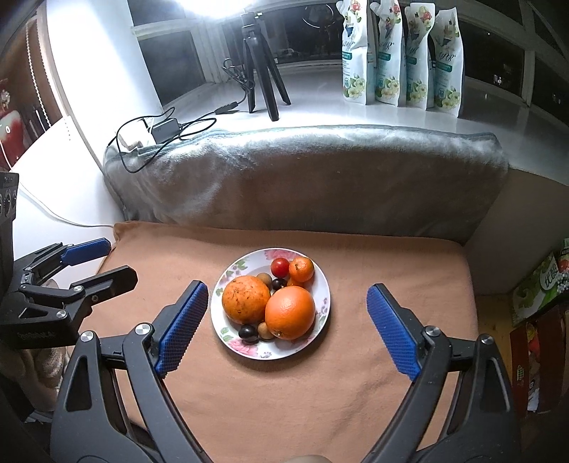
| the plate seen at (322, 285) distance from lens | 300 millimeters |
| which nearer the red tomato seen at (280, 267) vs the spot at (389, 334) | the spot at (389, 334) |
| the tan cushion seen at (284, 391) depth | 226 millimeters |
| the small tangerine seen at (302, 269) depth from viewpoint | 296 millimeters |
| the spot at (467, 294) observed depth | 249 millimeters |
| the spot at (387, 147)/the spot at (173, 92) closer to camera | the spot at (387, 147) |
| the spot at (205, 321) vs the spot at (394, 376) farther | the spot at (205, 321) |
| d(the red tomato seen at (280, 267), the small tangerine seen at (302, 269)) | 39 millimeters |
